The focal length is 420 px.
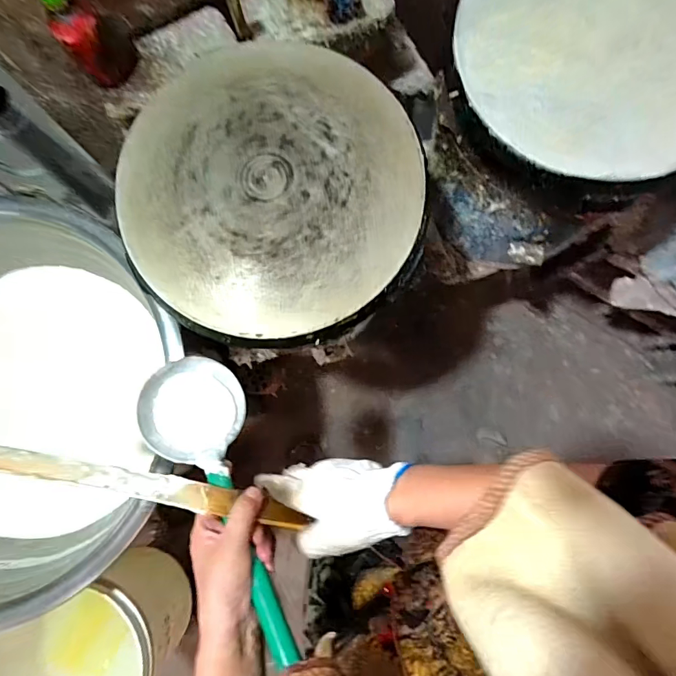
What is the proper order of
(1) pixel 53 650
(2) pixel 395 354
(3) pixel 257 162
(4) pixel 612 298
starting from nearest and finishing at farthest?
(3) pixel 257 162, (1) pixel 53 650, (4) pixel 612 298, (2) pixel 395 354

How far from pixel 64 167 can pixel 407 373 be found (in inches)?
42.91

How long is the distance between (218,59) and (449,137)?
0.348 metres

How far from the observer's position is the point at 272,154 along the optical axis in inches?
20.37

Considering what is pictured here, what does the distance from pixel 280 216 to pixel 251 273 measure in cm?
7.8

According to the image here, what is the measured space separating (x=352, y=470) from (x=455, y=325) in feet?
3.320

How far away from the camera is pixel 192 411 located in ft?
1.558

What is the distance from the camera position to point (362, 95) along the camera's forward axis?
1.716 feet

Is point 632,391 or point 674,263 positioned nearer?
point 674,263

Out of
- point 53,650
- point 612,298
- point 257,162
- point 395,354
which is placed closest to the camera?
point 257,162

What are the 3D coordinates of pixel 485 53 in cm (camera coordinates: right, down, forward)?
(18.4, -35.6, 52.9)

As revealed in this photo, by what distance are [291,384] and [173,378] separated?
2.749 ft

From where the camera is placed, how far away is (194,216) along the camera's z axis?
1.694 feet

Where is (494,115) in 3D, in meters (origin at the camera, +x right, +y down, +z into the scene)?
(0.193, -0.274, 0.521)

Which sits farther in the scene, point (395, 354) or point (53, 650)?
point (395, 354)

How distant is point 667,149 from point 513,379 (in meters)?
0.907

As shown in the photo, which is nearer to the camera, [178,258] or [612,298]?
[178,258]

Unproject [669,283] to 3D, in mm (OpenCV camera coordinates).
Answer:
(672, -111, 859)

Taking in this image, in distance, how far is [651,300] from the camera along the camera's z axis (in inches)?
36.13

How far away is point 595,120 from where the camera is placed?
51.7 centimetres

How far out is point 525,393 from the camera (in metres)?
1.320

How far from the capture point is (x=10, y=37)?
61.9 cm

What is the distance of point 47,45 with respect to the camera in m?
0.653
